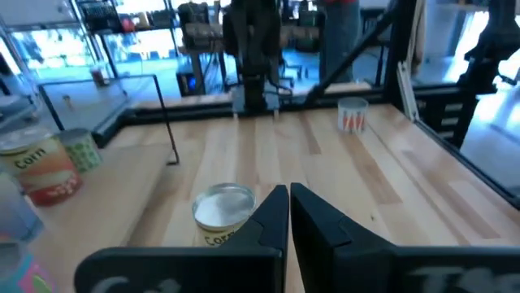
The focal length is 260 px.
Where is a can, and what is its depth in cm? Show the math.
Location: (35, 159)
Endpoints: (14, 132), (66, 199)
Size in pixels = sqrt((66 - 14)^2 + (199 - 132)^2) = 85 px
Physical size ≈ 11.0 cm
Depth = focal length * physical size / size in pixels = 260 * 11.0 / 85 = 33.6 cm
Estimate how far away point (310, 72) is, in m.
3.398
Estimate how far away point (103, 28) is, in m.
3.231
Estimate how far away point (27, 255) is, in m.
0.230
